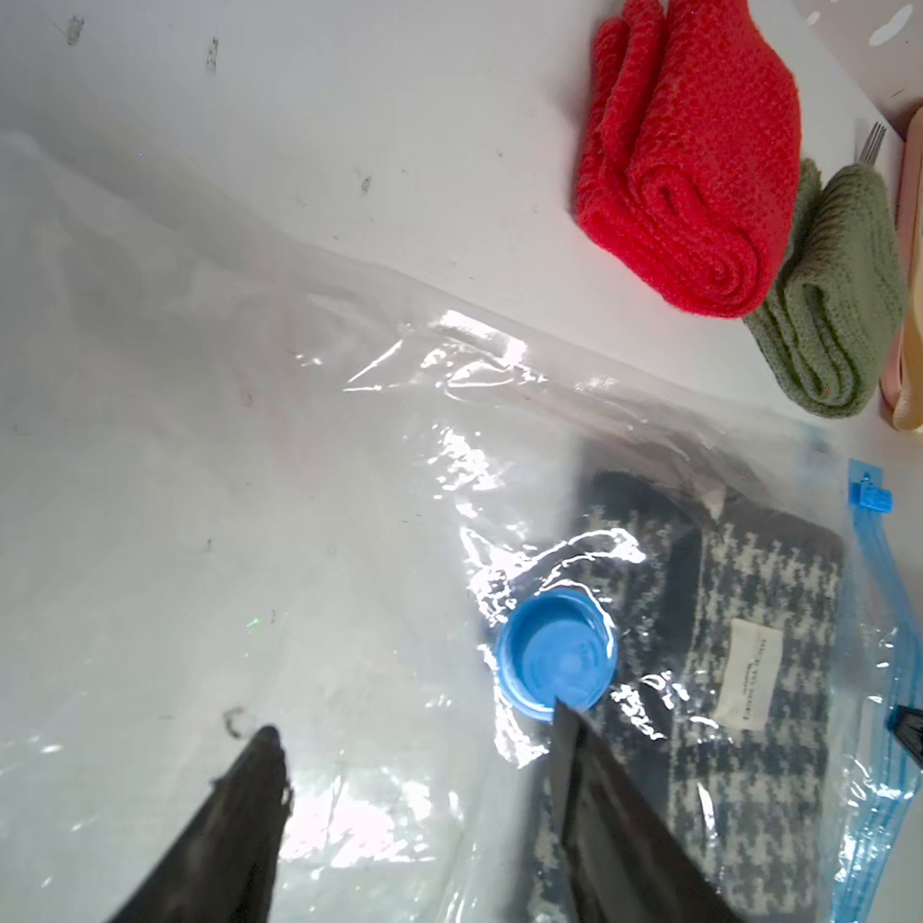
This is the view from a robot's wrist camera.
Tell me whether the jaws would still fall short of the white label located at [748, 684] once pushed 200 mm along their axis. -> No
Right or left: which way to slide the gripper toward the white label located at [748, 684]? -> Right
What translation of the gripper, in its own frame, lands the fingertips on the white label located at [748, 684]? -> Right 162 mm / down 124 mm / forward 117 mm
